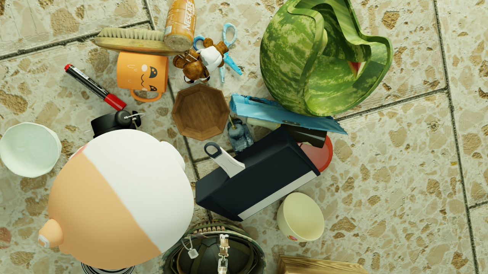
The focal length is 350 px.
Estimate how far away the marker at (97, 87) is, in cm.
76.6
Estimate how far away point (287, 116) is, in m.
0.736
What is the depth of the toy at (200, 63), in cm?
76.0
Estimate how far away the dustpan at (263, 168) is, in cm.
73.6
